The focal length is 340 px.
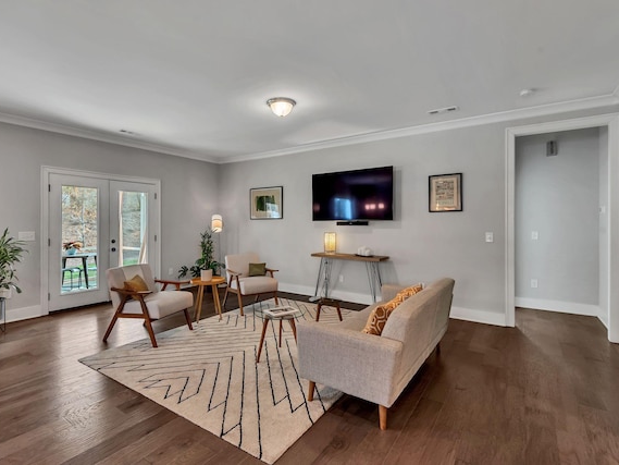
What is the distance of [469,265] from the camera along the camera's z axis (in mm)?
4583

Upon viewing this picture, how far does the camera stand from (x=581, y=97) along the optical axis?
3.76m

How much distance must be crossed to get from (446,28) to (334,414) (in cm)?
276

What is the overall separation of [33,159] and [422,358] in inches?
210

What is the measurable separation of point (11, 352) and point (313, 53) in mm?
4033

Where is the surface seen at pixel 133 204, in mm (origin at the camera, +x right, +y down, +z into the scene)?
(-2989, -479, 5676)

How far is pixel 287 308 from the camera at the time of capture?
11.0 feet

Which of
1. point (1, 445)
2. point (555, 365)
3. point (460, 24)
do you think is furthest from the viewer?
point (555, 365)

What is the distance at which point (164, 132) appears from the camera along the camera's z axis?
503 cm

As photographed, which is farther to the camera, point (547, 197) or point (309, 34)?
point (547, 197)

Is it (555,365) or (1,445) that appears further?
(555,365)

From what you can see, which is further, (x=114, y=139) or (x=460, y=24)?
(x=114, y=139)

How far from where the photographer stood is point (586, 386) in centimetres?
281

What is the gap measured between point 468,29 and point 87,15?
2.56 meters

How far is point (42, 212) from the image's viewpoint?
4.59 metres

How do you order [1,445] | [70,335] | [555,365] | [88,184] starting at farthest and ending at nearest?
[88,184] > [70,335] > [555,365] > [1,445]

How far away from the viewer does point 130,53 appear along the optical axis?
2665mm

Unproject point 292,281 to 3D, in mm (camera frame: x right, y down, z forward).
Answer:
(-329, 903, 6293)

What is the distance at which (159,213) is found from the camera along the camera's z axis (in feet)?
19.9

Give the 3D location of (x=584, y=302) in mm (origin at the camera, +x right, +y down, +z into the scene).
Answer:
(3865, 980, 4958)

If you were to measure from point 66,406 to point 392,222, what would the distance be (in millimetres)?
4316

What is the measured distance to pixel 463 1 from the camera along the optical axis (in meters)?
2.11

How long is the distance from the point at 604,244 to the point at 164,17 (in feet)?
18.2
